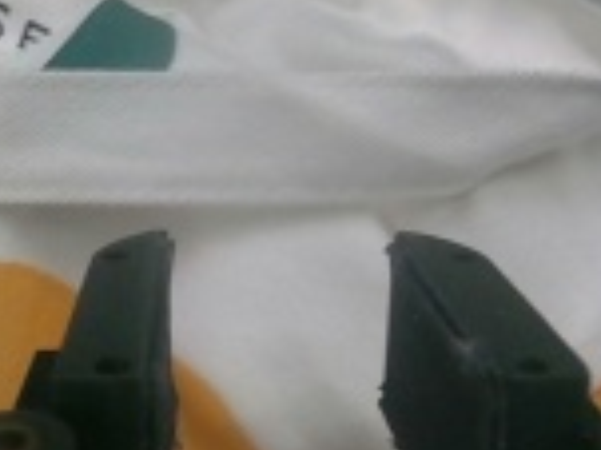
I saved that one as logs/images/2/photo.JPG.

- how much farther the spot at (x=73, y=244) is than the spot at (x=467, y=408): 69 millimetres
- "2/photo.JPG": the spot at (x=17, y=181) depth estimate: 138 millimetres
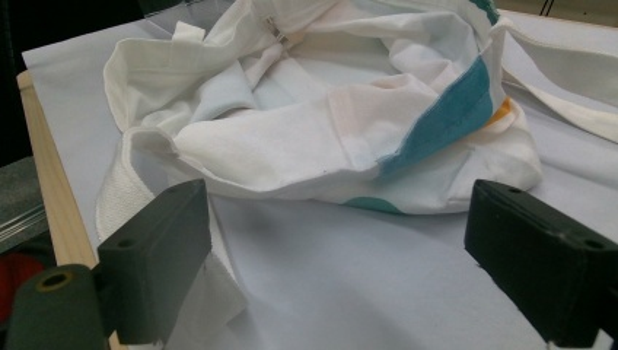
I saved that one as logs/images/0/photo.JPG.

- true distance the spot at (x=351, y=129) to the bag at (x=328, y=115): 22 millimetres
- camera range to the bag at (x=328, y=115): 231 millimetres
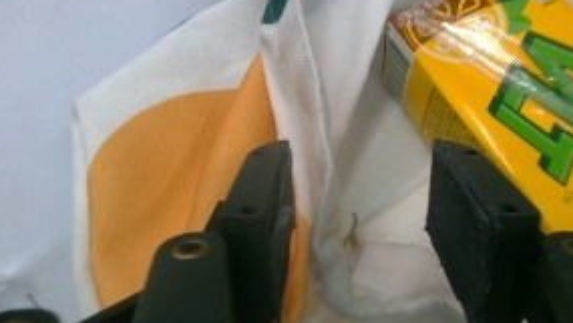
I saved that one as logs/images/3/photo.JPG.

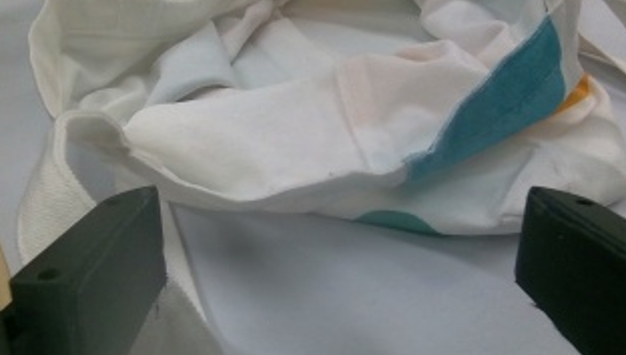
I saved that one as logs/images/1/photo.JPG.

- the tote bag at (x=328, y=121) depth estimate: 227 millimetres
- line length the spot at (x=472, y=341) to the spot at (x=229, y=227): 110 millimetres
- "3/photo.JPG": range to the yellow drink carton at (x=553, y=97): 139 millimetres
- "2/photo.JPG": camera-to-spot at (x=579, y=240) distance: 150 millimetres
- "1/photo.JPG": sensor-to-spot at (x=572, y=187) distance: 185 millimetres
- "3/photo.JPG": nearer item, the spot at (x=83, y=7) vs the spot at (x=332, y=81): the spot at (x=332, y=81)
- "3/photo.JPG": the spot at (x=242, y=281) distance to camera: 76 millimetres
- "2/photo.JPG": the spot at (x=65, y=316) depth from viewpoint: 138 millimetres
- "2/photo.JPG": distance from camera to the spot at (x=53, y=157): 138 millimetres
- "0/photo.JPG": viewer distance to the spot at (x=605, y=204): 181 millimetres
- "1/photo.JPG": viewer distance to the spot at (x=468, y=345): 150 millimetres
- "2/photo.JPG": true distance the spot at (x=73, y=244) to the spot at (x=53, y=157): 17 millimetres
